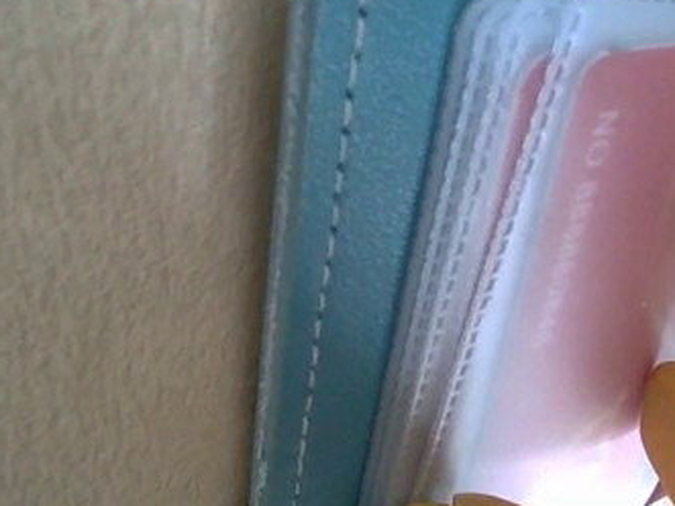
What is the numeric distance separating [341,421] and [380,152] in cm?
2.9

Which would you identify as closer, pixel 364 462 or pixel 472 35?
pixel 472 35

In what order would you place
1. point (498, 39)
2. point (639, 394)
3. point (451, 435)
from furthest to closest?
point (639, 394) → point (451, 435) → point (498, 39)

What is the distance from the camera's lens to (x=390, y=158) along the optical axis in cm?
6.6

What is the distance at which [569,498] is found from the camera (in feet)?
0.366

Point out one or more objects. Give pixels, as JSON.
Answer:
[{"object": "clear sleeve", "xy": [510, 86]}]

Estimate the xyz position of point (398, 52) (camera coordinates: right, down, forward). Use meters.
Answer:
(0.005, -0.015, 0.061)

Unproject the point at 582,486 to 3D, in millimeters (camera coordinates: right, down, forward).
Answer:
(35, 34, 112)

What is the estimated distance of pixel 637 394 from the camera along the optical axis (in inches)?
4.16

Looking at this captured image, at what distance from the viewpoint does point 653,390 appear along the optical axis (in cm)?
10.0

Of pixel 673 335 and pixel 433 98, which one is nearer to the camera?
pixel 433 98

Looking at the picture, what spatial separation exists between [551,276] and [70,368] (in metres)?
0.046

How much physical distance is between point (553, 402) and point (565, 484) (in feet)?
0.068

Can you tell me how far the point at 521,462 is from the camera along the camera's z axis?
0.319 ft

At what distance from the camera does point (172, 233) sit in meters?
0.064

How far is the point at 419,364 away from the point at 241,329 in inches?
0.69

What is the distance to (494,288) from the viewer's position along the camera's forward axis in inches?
2.99

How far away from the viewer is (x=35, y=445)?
0.067m
